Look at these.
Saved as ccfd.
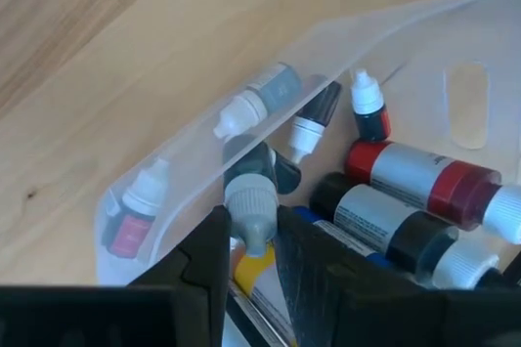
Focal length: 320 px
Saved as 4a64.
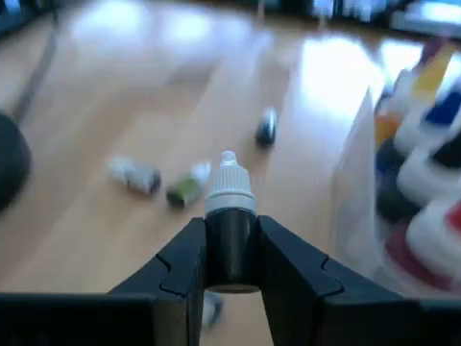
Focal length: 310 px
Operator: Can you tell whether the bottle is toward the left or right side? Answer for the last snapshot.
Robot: left
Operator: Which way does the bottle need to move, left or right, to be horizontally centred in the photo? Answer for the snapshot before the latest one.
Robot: left
